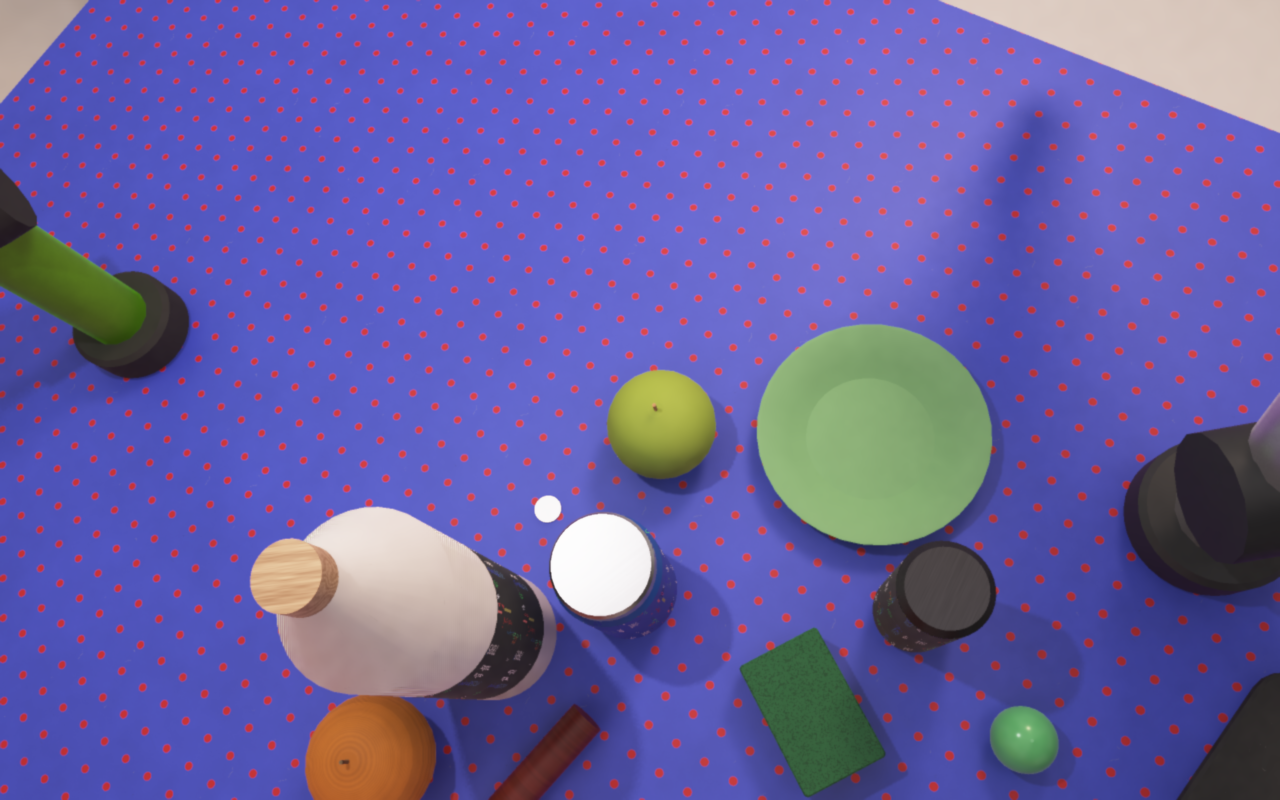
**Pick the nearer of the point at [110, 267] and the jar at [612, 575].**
The jar at [612, 575]

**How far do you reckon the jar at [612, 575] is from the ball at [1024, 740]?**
0.27 m

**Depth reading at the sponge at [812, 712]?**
0.60 m

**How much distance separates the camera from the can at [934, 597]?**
0.52 m

